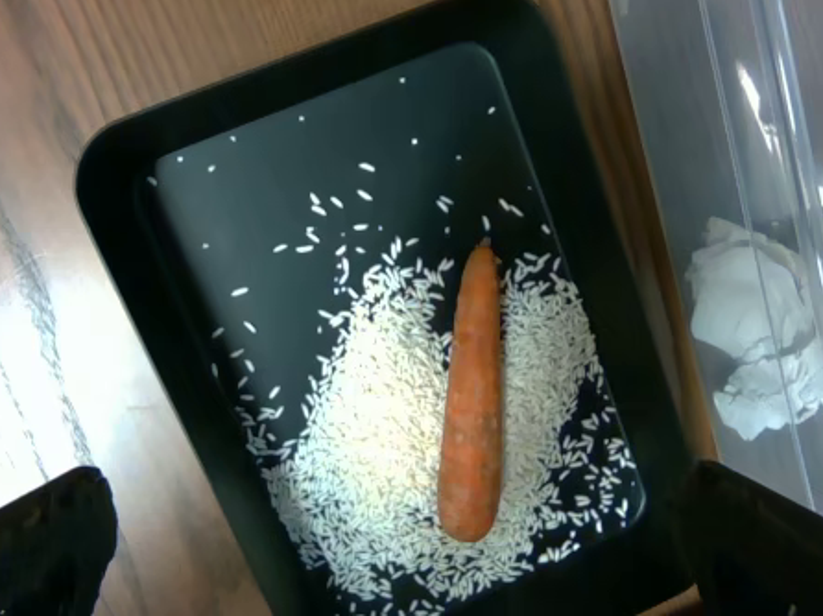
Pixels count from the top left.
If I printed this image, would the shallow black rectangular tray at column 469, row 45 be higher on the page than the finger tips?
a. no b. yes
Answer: b
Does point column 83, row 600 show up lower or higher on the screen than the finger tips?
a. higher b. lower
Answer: b
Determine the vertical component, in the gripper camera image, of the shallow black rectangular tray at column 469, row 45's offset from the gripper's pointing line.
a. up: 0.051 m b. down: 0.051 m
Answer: a
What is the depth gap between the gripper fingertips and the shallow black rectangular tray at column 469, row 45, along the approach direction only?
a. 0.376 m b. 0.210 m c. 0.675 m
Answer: b
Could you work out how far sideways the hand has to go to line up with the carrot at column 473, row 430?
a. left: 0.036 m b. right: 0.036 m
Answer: b
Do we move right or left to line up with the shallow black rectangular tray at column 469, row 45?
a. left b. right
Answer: b
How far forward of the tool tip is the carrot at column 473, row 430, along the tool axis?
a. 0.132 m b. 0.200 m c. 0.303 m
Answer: a
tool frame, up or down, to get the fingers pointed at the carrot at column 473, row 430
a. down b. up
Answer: a
